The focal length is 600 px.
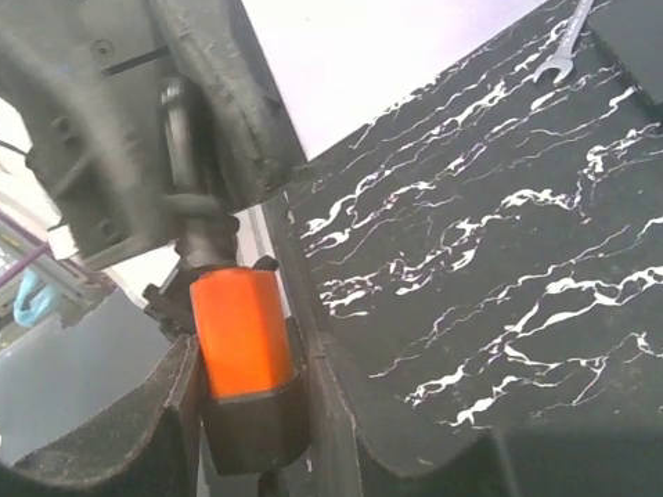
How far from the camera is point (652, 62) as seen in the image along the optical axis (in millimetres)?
540

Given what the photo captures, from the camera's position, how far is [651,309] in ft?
1.419

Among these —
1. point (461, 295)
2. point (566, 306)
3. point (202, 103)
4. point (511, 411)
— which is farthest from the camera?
point (461, 295)

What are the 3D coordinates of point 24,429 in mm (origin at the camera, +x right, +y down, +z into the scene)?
(-396, 233, 726)

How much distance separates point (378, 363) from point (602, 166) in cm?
25.1

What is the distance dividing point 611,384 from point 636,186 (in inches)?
6.85

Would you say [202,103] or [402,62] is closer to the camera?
[202,103]

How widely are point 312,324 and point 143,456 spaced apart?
517 millimetres

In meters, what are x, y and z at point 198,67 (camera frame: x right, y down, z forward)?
(-0.030, -0.040, 0.132)

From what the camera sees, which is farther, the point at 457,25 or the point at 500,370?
the point at 457,25

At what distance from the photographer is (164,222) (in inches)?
5.29

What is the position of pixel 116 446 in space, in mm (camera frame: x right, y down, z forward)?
(-27, 25, 73)

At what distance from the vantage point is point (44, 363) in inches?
31.56

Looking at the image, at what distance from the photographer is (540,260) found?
1.649 ft

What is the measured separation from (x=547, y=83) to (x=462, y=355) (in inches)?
12.18

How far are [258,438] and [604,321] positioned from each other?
37.7cm

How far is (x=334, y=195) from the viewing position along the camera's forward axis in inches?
27.41

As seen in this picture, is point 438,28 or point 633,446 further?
point 438,28

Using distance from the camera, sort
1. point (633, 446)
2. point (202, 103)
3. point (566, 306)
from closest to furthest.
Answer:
1. point (633, 446)
2. point (202, 103)
3. point (566, 306)

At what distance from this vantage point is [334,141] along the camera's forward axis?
765mm

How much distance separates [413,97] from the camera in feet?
2.415

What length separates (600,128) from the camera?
559 millimetres

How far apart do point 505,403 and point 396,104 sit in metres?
0.421
